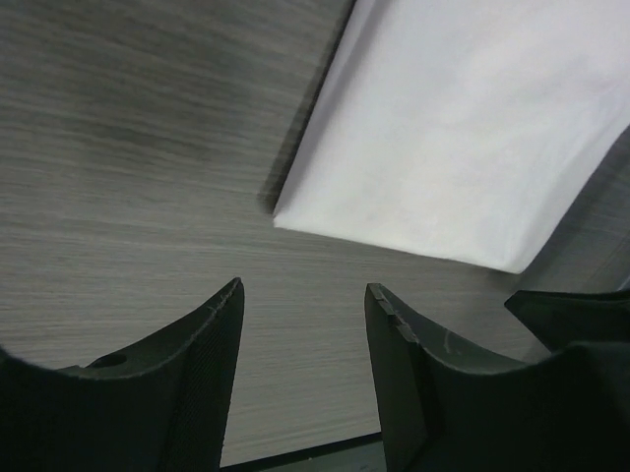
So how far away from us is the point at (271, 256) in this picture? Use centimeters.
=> approximately 23.1 centimeters
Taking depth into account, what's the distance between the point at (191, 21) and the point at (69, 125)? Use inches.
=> approximately 2.5 inches
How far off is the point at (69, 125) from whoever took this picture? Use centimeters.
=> approximately 15.1 centimeters
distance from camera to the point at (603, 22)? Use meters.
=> approximately 0.222 meters
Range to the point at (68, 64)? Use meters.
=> approximately 0.141 meters
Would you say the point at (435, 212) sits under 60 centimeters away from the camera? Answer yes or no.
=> yes
